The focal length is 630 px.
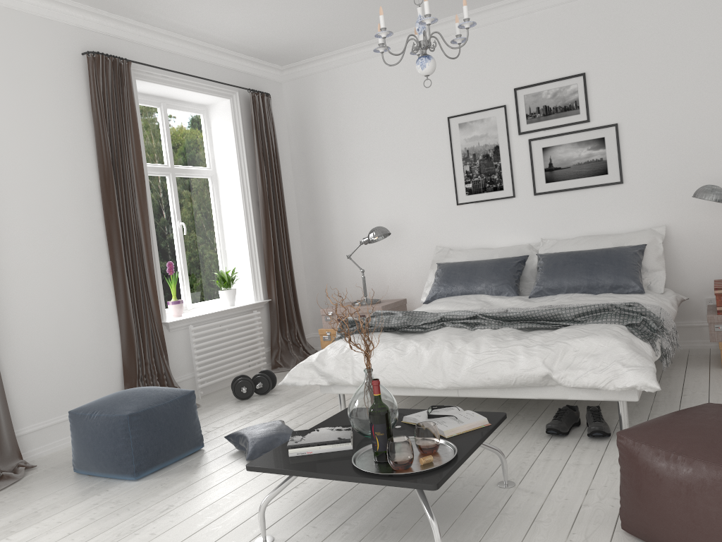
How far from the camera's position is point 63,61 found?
4.36 m

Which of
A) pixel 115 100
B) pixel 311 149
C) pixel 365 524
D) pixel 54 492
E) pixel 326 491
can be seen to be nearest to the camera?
pixel 365 524

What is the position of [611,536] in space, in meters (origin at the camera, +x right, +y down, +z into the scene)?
(0.88, 0.94, 2.20)

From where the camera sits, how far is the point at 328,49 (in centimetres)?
608

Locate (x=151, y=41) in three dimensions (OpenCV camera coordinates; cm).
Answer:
(-170, -186, 505)

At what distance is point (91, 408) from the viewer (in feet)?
11.5

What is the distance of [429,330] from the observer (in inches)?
157

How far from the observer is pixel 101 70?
4.53 m

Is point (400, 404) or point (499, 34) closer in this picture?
point (400, 404)

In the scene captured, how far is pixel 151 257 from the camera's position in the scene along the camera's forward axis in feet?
15.7

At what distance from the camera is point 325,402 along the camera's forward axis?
455cm

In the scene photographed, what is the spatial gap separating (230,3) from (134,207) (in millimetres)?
1701

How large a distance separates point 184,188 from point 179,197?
114mm

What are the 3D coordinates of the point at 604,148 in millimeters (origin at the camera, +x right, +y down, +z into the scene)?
(1992, -1000, 5113)

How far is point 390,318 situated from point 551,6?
10.1ft

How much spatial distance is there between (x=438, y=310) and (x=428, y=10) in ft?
7.64

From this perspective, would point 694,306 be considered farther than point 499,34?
No

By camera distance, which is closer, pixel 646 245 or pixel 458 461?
pixel 458 461

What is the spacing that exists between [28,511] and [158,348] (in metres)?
1.78

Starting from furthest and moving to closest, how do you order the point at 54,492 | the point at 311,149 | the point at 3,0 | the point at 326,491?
the point at 311,149
the point at 3,0
the point at 54,492
the point at 326,491

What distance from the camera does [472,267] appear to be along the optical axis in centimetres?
521

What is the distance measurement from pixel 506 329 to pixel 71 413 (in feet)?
8.29

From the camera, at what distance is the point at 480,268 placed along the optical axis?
5.16 metres
